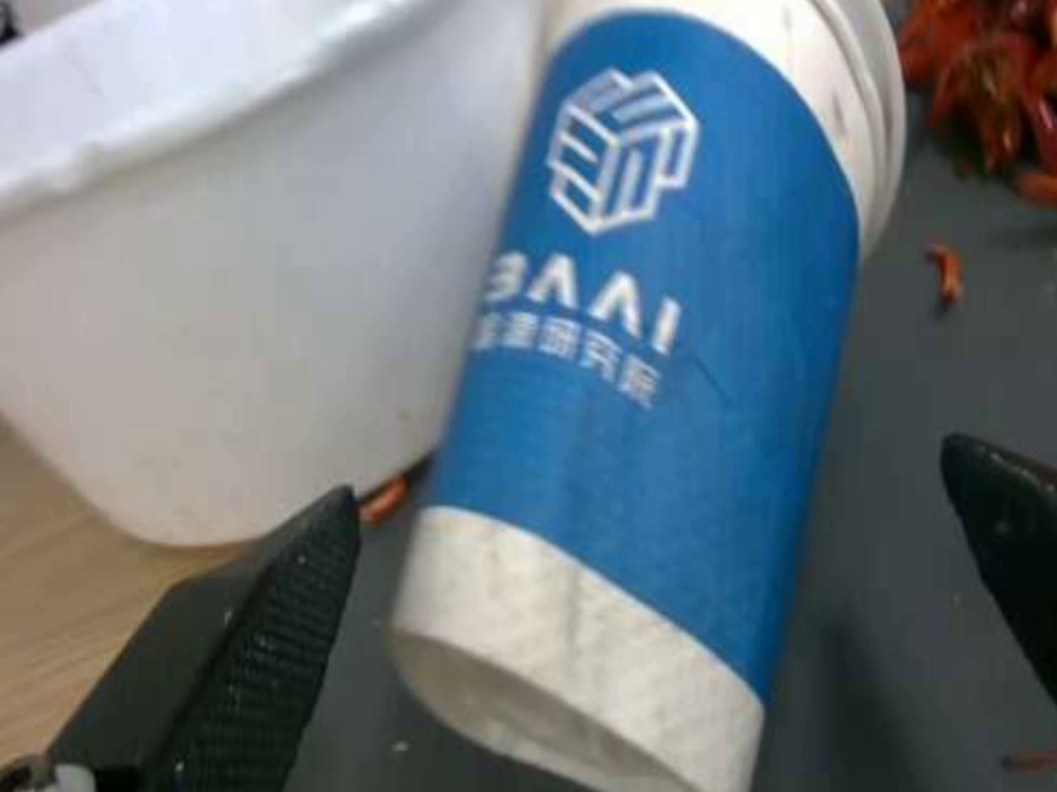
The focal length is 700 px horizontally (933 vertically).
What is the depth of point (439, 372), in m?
0.184
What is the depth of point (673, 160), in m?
0.118
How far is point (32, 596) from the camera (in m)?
0.213
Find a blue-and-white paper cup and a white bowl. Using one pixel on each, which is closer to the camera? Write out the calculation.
Blue-and-white paper cup: at (661, 373), depth ≈ 10.8 cm
White bowl: at (185, 274), depth ≈ 13.3 cm
Compare the depths: 10.8 < 13.3
Closer to the camera: blue-and-white paper cup
